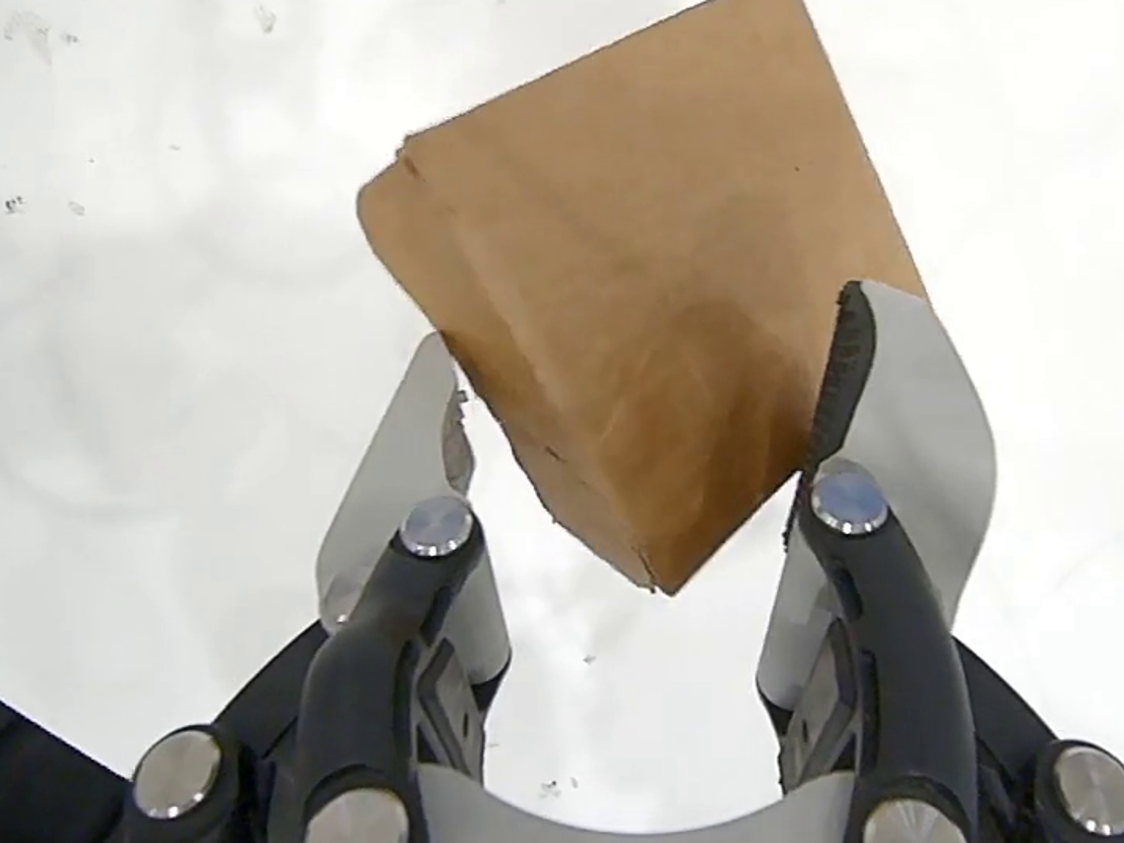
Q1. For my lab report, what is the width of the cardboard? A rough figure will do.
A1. About 8 cm.

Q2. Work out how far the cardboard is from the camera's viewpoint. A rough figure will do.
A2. About 11 cm.

